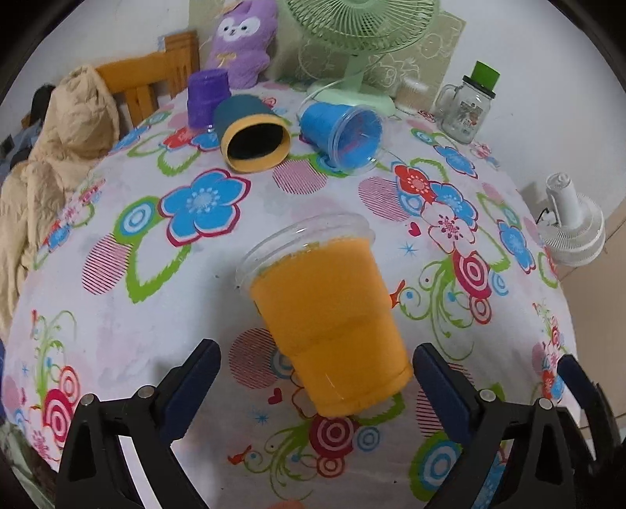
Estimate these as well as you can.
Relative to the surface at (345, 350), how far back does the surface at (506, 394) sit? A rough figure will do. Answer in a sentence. Depth difference is 5 cm.
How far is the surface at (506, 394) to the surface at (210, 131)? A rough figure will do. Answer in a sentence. I'd say 43 cm.
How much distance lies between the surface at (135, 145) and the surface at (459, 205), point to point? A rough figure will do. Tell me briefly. Looks like 44 cm.
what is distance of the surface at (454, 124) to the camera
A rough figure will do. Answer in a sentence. Its depth is about 34 cm.
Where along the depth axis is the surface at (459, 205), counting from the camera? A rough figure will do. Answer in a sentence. I'd estimate 25 cm.
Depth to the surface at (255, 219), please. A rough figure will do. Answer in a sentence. Its depth is about 19 cm.
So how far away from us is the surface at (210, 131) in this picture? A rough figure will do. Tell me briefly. Looks like 25 cm.
